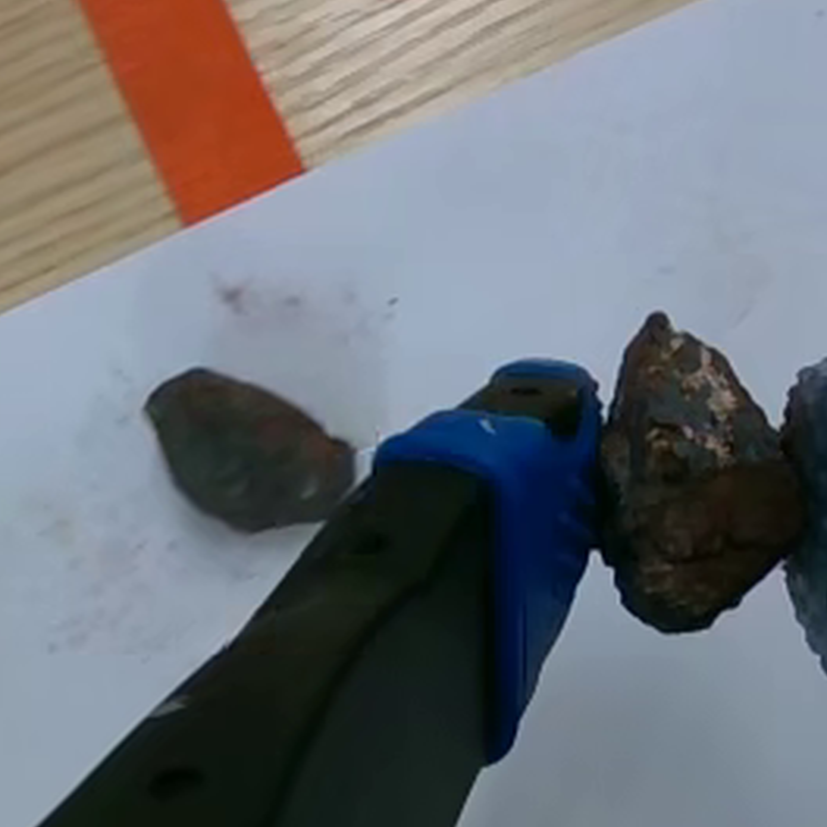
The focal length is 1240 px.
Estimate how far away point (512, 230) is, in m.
0.19
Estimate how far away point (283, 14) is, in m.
0.19
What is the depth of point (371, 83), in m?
0.19
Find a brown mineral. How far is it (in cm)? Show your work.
Pixel: (706, 512)
Edge pixels: (703, 343), (703, 628)
Size in pixels = 628 - 343 = 285 px
Actual size ≈ 3.2 cm
Distance from the camera = focal length × actual size / size in pixels = 1240 × 3.2 / 285 = 13.9 cm
